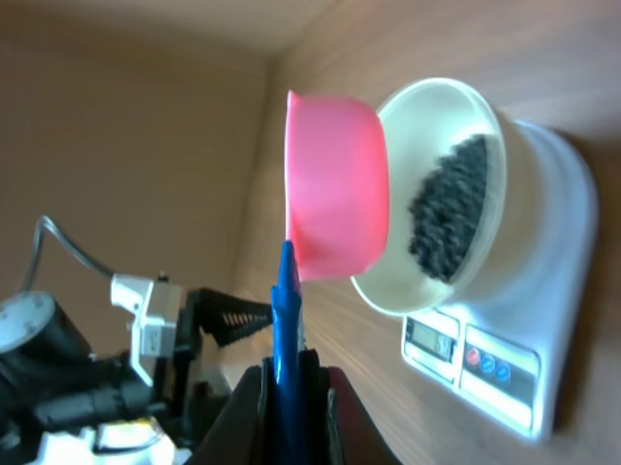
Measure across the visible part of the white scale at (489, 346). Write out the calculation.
Actual size ≈ 18.8 cm
Opposite edges: (464, 399), (591, 178)
Apparent size = √((591 − 464)² + (399 − 178)²) = 255 px
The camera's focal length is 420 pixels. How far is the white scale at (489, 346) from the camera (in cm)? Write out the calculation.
Depth = focal length × actual size ÷ apparent size = 420 × 18.8 ÷ 255 = 31.0 cm
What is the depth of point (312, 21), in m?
0.79
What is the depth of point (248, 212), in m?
1.01
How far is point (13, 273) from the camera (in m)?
0.93
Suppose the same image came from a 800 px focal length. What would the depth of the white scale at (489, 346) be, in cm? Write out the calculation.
Depth = focal length × actual size ÷ apparent size = 800 × 18.8 ÷ 255 = 59.0 cm
